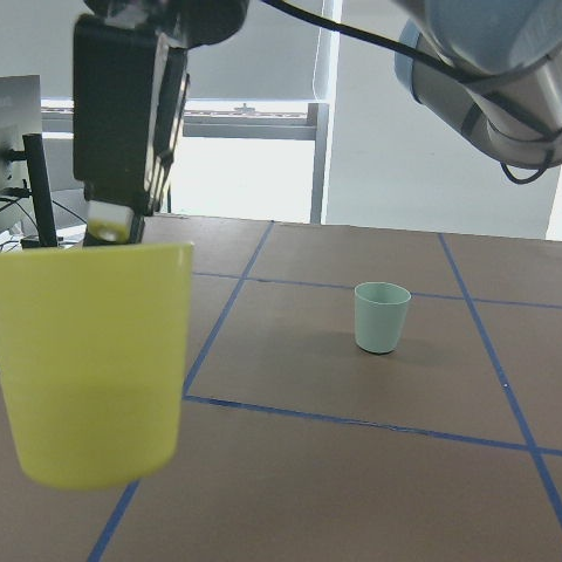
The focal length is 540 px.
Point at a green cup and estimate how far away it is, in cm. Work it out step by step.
Pixel: (381, 303)
Opposite edges: (382, 282), (382, 353)
Span in pixels = 353 − 282 = 71 px
Actual span ≈ 10.4 cm
Distance = focal length × actual span ÷ span in pixels = 540 × 10.4 ÷ 71 = 79.1 cm
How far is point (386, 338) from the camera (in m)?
0.765
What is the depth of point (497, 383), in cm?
71.0
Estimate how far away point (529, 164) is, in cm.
40.6
